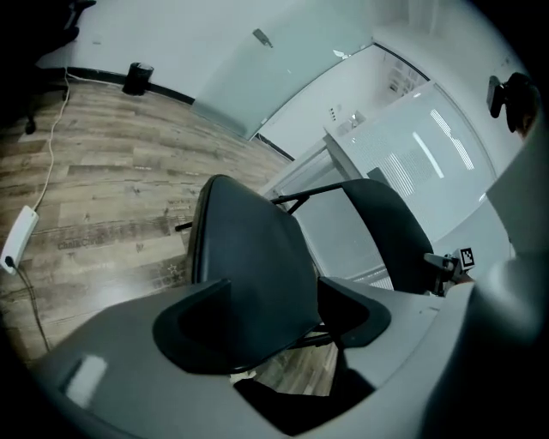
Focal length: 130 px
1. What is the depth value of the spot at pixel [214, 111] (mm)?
Roughly 1112mm
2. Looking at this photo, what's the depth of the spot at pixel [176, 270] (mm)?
Roughly 423mm
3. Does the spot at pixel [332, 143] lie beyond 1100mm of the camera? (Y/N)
N
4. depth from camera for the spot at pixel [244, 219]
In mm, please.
Roughly 270mm
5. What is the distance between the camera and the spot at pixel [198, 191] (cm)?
Roughly 69.9cm
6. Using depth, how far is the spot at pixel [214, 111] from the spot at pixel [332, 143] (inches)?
Roughly 51.8in
